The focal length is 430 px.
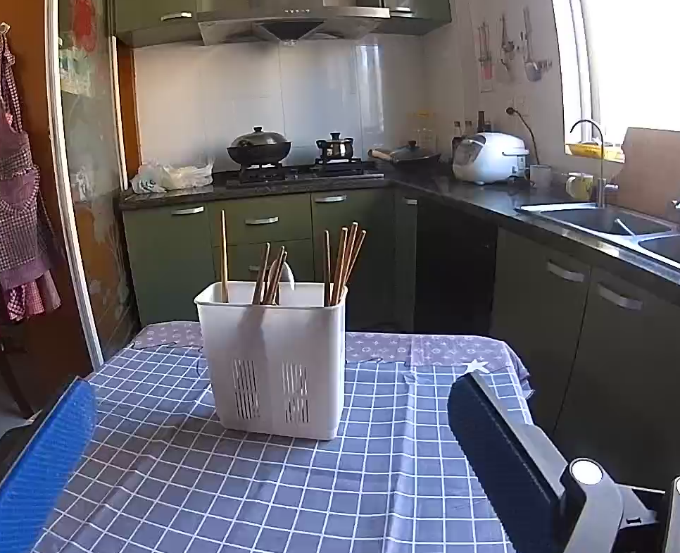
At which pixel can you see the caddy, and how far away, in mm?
(276, 365), 412 mm

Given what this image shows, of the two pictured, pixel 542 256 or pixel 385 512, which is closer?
pixel 385 512

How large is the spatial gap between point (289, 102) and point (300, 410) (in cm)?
221.1

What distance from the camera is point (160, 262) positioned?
1.897m

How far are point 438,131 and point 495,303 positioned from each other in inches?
56.57

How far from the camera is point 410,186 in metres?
1.812

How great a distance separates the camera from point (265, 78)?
2250 mm

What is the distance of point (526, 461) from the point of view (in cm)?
8.1

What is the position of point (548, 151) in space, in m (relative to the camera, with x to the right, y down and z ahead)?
(0.915, -0.514, 1.658)

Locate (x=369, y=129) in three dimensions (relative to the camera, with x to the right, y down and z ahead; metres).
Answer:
(0.194, -0.857, 2.464)

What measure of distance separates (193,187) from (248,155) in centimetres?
32.4

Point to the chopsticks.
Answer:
(342, 259)

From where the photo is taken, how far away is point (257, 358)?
0.413m

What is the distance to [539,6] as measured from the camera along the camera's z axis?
1453 millimetres

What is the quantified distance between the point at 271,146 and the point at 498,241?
1.251 metres

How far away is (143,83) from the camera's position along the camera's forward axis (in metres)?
2.089

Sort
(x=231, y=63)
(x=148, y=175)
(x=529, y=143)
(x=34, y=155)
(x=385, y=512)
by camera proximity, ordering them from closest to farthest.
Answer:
(x=385, y=512), (x=34, y=155), (x=529, y=143), (x=148, y=175), (x=231, y=63)

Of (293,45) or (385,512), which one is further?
(293,45)

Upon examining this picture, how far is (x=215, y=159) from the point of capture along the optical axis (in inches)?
90.79
